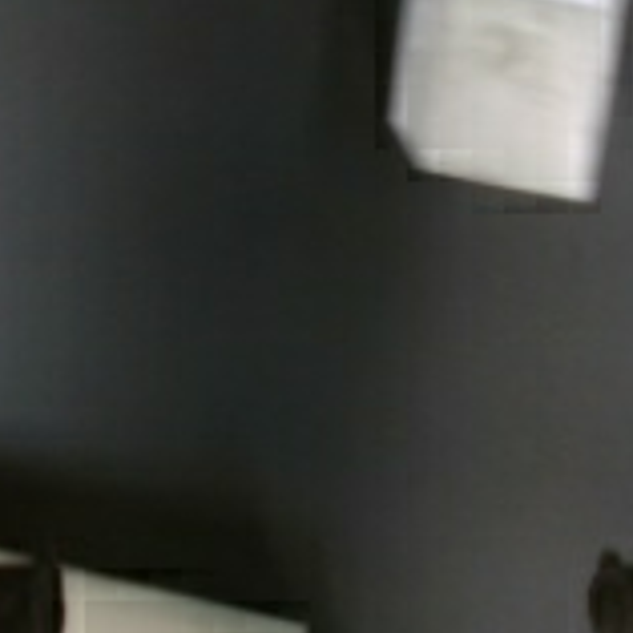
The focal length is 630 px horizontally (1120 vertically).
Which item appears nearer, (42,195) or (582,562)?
(42,195)

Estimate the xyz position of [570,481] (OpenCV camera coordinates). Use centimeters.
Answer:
(6.2, 2.3, 16.1)

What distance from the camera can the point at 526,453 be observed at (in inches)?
6.24

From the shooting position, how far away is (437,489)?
15.8 centimetres

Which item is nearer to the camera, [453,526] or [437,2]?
[437,2]

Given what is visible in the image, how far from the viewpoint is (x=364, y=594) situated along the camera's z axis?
162 millimetres

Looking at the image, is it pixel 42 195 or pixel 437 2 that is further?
pixel 42 195

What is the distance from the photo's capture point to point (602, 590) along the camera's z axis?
84 millimetres

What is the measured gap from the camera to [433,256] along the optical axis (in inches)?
5.82

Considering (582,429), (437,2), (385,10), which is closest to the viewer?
(437,2)

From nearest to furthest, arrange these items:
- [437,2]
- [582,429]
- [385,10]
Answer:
[437,2] → [385,10] → [582,429]

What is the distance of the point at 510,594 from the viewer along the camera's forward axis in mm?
165

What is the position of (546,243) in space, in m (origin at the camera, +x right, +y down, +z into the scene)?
(0.053, -0.009, 0.149)

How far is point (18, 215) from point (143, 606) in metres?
0.060

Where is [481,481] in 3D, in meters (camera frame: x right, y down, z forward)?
(0.040, 0.023, 0.159)

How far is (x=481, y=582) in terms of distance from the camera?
0.164m

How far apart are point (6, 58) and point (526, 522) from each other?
0.135 meters

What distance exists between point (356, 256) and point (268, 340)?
23 mm

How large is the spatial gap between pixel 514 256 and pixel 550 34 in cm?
4.3

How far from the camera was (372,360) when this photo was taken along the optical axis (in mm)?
151

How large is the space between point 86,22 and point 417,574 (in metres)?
0.107

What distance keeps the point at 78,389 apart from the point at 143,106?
0.134 feet

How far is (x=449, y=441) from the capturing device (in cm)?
15.6
